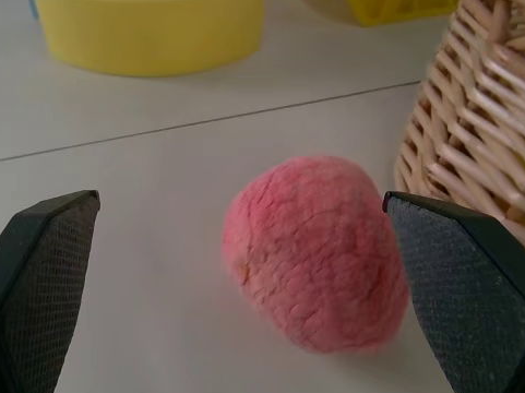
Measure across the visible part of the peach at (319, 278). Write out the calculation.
True size ~ 6.0 cm
Opposite edges: (281, 164), (343, 350)
Size in the image = sqrt((343 - 281)**2 + (350 - 164)**2) = 196 px
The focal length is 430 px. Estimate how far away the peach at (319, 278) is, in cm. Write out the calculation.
Depth = focal length * true size / size in the image = 430 * 6.0 / 196 = 13.2 cm
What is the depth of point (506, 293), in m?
0.062
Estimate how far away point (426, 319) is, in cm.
8.4
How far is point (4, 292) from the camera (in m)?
0.060
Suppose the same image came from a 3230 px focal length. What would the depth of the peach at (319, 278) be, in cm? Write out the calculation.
Depth = focal length * true size / size in the image = 3230 * 6.0 / 196 = 98.9 cm
